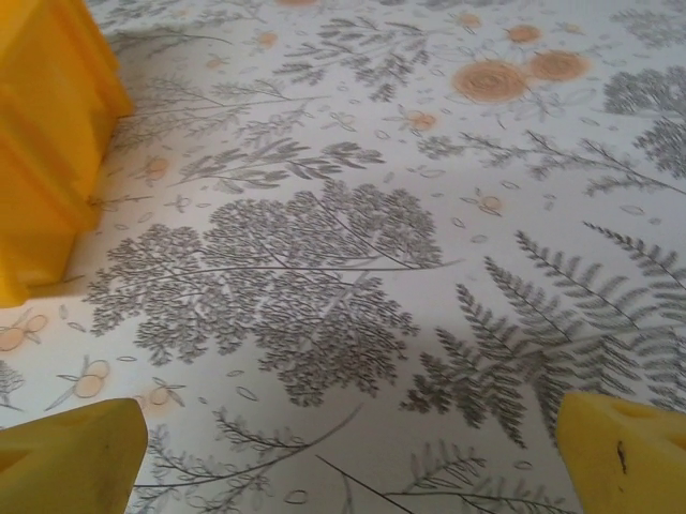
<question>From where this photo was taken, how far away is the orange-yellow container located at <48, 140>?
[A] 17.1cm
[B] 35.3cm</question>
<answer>[A]</answer>
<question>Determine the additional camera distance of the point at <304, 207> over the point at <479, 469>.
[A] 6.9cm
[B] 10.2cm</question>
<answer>[A]</answer>
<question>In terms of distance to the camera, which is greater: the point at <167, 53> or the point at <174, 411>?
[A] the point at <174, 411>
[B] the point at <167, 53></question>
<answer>[B]</answer>
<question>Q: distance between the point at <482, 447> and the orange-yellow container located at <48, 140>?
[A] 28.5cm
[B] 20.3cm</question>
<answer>[B]</answer>
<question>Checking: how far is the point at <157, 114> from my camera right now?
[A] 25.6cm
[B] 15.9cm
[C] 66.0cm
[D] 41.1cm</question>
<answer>[A]</answer>
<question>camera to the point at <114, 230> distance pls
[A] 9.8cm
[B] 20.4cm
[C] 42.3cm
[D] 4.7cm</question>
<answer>[B]</answer>
